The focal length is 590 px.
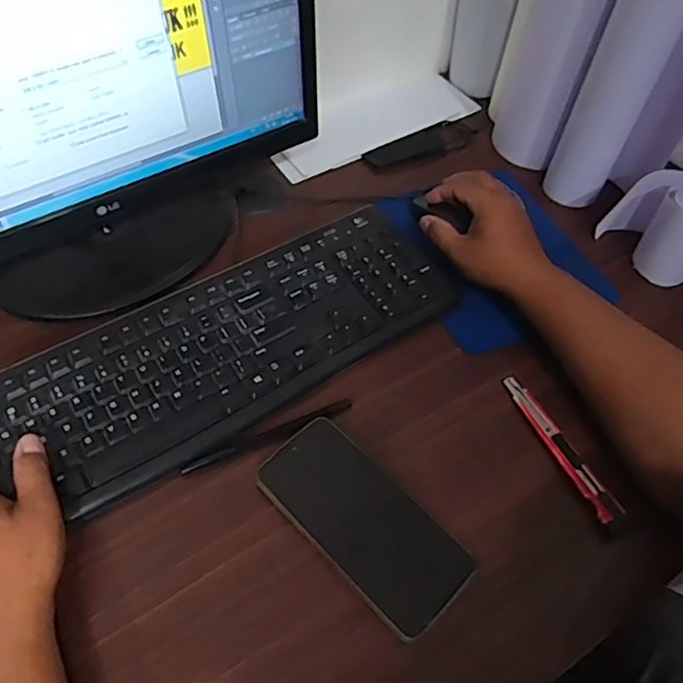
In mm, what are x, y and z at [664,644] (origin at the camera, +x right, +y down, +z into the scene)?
(316, 298, 597)

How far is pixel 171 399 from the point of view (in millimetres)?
483

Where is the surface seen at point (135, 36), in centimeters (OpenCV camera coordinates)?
(-15.4, -22.8, 43.3)

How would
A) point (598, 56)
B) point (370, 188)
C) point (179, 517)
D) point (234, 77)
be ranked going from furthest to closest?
point (370, 188) → point (598, 56) → point (234, 77) → point (179, 517)

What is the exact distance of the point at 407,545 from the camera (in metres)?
0.43

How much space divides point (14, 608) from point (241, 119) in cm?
42.0

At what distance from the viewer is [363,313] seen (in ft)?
1.78

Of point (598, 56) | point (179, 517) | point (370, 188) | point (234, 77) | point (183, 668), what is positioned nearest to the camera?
point (183, 668)

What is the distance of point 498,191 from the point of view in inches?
22.42

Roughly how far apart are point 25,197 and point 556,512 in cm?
48.9

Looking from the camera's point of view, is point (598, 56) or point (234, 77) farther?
point (598, 56)

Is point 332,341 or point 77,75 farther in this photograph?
point 332,341

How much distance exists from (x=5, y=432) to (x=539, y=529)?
422 mm

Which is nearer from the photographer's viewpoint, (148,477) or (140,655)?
(140,655)

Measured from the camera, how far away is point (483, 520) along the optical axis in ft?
1.53

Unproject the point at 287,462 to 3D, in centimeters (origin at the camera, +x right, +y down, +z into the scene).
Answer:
(-4.3, 9.5, 46.2)

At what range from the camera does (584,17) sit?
56.3 cm

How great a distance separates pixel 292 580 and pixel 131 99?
0.39m

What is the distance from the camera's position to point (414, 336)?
546 mm

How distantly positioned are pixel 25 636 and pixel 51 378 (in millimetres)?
211

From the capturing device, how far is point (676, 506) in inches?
18.08

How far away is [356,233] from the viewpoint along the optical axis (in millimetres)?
601

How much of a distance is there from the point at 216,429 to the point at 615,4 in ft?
1.67
